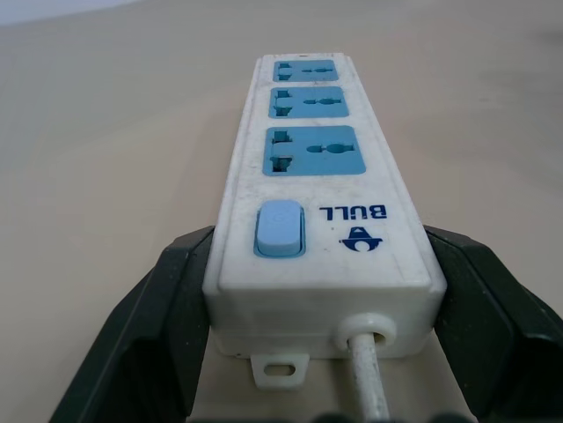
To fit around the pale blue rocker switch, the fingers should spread 0.4 inches.
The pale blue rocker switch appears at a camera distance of 3.3 inches.
